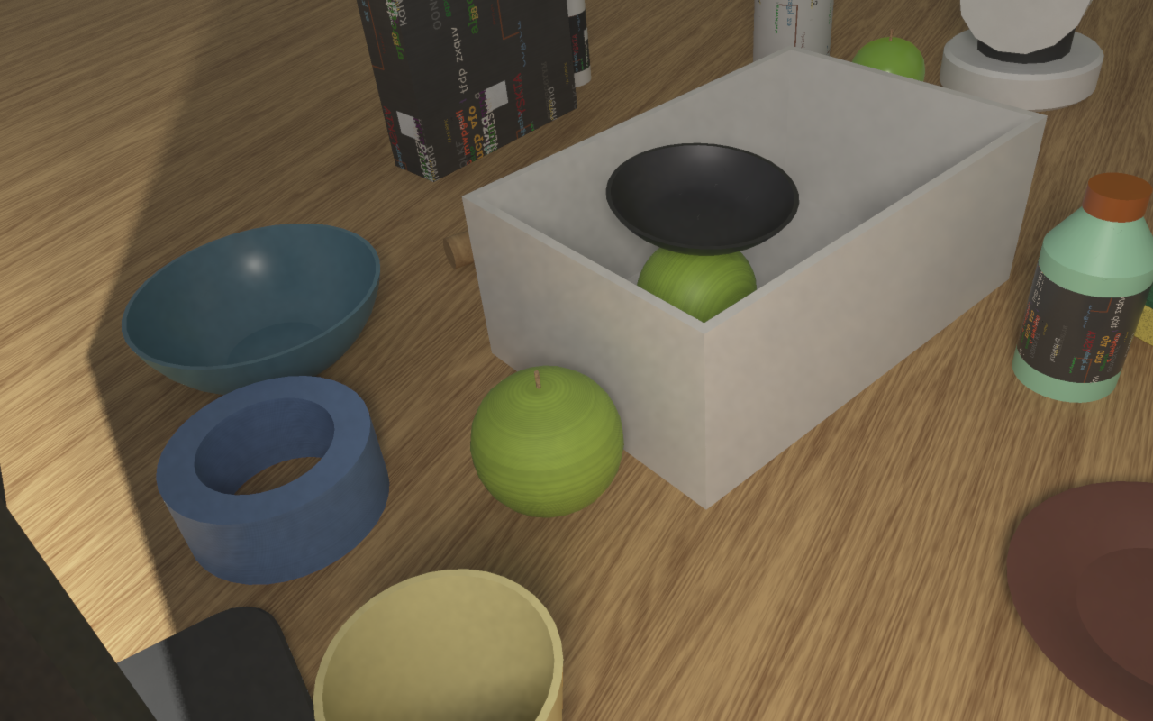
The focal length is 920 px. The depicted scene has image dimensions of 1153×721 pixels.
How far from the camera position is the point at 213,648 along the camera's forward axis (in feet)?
1.474

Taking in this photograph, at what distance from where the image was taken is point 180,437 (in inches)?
20.32

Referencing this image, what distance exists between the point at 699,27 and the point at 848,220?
0.465 meters

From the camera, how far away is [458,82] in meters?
0.809

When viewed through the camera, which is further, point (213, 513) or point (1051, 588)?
point (213, 513)

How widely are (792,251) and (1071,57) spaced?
37.4cm

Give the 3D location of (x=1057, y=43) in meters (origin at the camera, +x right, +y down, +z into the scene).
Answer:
(0.427, -0.281, 0.819)

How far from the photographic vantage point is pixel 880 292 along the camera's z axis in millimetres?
523

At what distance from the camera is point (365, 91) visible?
3.347 ft

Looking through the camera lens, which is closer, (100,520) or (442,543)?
(442,543)

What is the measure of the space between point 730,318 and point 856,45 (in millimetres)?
679

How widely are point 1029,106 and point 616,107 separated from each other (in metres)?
0.378

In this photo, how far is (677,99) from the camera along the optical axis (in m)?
0.634

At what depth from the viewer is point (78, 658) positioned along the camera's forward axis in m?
0.296

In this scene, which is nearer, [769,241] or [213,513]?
[213,513]

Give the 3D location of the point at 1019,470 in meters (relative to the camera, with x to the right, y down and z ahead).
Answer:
(0.241, 0.060, 0.502)

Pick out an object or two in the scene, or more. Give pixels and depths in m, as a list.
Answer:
- bottle [1088, 293]: 0.495 m

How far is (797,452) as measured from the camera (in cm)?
52.9
